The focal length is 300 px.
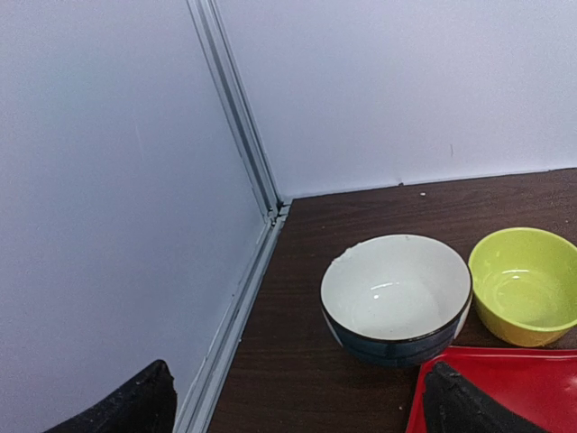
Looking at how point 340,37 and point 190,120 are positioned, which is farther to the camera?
point 340,37

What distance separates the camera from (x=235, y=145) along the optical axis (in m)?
0.452

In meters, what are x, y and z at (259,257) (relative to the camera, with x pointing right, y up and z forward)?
(-0.051, -0.044, 0.417)

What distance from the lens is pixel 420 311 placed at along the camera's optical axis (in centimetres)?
22.8

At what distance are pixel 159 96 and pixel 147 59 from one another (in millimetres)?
44

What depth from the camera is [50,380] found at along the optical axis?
0.135m

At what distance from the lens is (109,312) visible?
198 millimetres

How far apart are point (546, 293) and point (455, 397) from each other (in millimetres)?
229

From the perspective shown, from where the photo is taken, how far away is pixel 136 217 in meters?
0.245

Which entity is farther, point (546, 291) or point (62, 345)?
point (546, 291)

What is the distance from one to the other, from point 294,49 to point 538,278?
1.402ft

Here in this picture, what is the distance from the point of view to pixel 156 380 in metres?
0.082

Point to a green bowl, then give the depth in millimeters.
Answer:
[527, 284], 223 millimeters

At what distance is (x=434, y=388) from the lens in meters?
0.084

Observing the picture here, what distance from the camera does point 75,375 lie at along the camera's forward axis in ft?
0.503

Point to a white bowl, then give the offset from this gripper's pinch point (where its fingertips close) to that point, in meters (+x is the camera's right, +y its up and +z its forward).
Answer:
(397, 292), offset (0.086, -0.005, 0.154)

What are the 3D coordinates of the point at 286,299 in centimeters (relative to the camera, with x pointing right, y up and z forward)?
(-1.1, -7.8, 31.8)

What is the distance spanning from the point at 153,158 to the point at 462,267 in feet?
0.957

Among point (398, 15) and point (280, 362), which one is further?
point (398, 15)
